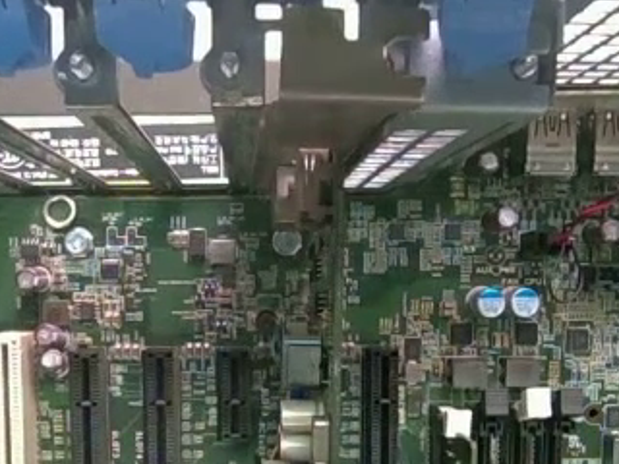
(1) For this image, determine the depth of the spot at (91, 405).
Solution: 8.2 in, roughly.
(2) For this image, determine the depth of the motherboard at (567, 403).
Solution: The depth is 8.2 in.
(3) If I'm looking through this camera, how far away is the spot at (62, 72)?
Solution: Roughly 4.2 in.
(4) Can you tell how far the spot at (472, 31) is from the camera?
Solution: The depth is 3.9 in.
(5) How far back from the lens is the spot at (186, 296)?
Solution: Estimated at 8.4 in.
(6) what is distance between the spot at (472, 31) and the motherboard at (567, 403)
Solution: Best guess: 5.4 in.
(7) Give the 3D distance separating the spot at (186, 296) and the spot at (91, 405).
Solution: That's roughly 1.6 in.
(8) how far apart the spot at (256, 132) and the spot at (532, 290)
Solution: I get 4.4 in.
